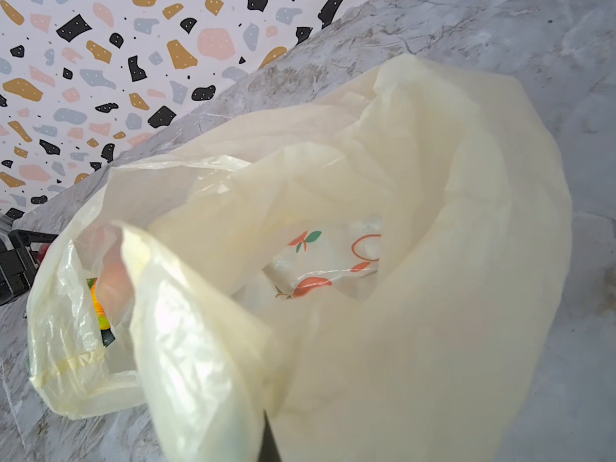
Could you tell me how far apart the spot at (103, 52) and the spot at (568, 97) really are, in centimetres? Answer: 60.7 cm
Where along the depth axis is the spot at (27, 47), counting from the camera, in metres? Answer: 0.483 m
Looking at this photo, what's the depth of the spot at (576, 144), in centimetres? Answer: 31.7 cm
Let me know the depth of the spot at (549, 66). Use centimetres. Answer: 35.8 cm
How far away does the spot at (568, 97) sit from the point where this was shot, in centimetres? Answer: 33.7 cm
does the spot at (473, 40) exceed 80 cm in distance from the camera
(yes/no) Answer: No
